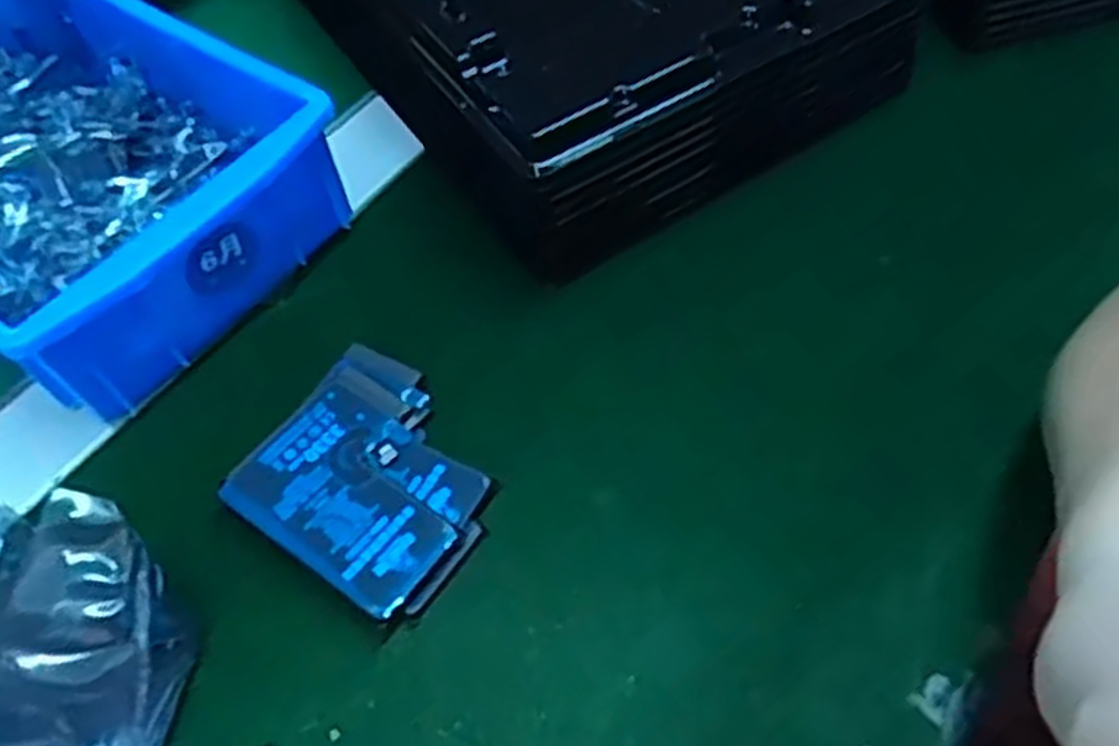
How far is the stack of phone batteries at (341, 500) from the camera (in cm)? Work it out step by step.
Edge pixels: (290, 417), (468, 555)
Physical span ~ 7.6 cm
Span in the image = sqrt((468 - 290)**2 + (555 - 417)**2) = 225 px
Focal length ~ 950 px
Depth = focal length * physical span / span in the image = 950 * 7.6 / 225 = 32.1 cm
